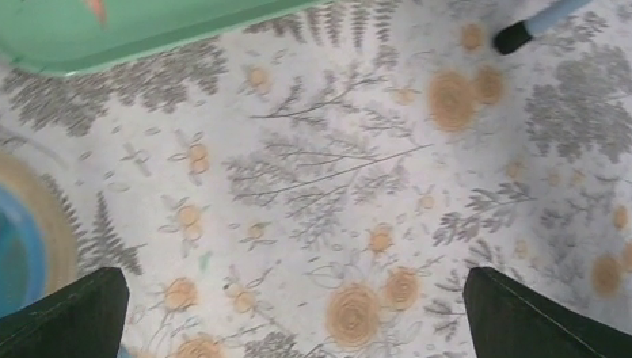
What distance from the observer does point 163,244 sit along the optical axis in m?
0.321

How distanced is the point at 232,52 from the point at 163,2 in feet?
0.157

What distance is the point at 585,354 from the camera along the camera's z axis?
8.8 centimetres

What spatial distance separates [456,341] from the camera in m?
0.419

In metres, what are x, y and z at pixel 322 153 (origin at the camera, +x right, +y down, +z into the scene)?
(0.004, -0.016, 0.375)

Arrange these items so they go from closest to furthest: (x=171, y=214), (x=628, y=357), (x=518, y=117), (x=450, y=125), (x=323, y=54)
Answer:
(x=628, y=357), (x=171, y=214), (x=323, y=54), (x=450, y=125), (x=518, y=117)

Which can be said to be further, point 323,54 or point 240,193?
point 323,54

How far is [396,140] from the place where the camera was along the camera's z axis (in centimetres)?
40.5

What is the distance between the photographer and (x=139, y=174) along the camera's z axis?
0.317 m

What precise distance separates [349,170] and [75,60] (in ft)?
0.581

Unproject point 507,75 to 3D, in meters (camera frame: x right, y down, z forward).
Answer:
(0.151, -0.081, 0.462)

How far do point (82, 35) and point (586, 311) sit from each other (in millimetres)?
439

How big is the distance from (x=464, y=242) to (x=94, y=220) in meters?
0.259

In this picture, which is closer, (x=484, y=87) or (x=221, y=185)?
(x=221, y=185)

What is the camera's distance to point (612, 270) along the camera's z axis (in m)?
0.510

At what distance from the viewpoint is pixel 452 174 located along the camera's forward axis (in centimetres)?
42.7

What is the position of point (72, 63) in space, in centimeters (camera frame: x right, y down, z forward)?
(-12.5, -5.9, 29.8)

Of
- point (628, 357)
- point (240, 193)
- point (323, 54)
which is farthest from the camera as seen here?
point (323, 54)

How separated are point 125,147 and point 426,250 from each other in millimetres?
215

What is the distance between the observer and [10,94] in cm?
28.9

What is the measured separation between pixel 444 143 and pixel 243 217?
0.165m

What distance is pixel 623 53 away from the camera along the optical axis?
1.763ft

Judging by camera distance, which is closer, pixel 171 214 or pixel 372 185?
pixel 171 214
